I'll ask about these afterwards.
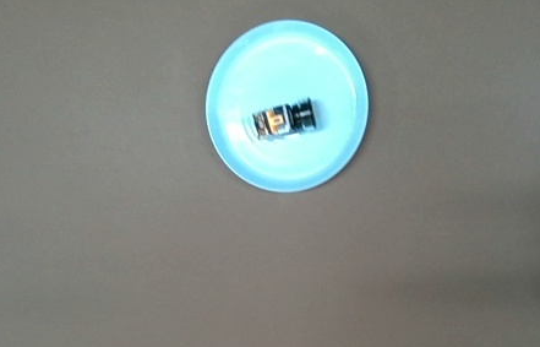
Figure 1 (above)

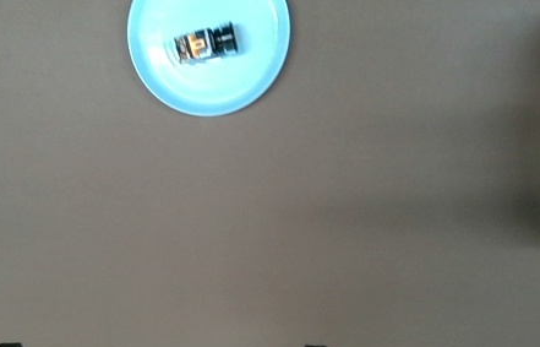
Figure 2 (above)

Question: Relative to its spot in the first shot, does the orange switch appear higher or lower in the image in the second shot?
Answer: Higher

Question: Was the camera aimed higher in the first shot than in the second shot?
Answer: Yes

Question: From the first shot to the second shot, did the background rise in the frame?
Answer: Yes

